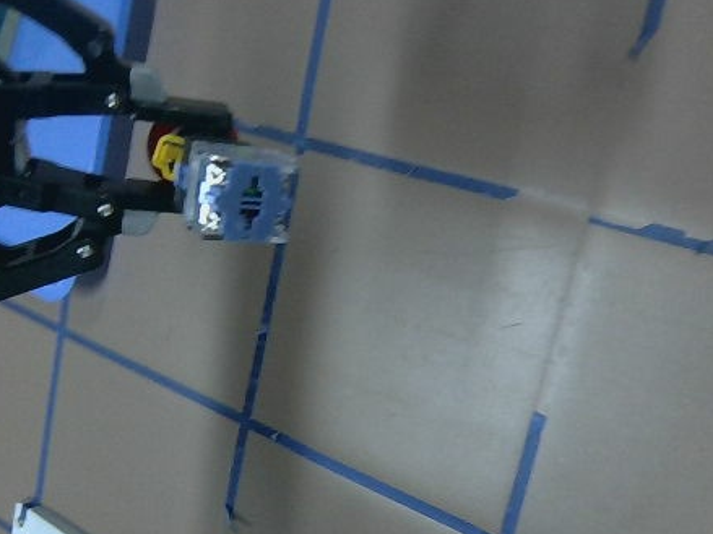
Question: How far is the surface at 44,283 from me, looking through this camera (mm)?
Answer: approximately 330 millimetres

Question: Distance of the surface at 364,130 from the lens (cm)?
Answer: approximately 56.5 centimetres

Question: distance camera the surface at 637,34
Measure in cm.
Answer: approximately 45.4 centimetres

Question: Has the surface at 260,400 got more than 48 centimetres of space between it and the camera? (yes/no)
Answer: yes

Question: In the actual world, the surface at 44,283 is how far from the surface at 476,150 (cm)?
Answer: approximately 29.5 centimetres

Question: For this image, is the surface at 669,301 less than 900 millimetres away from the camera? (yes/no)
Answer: yes

